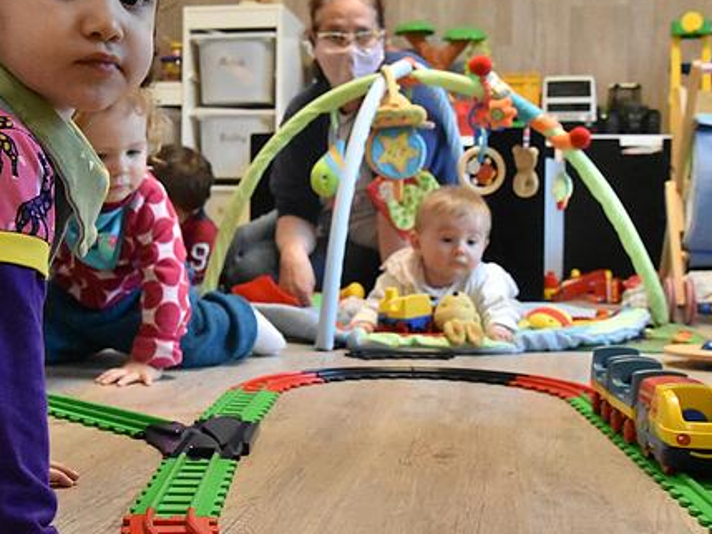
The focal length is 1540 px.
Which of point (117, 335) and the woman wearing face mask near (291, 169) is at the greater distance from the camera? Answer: the woman wearing face mask near (291, 169)
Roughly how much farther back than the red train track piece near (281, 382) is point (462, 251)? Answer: 0.48m
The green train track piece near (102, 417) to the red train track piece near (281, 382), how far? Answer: 0.34m
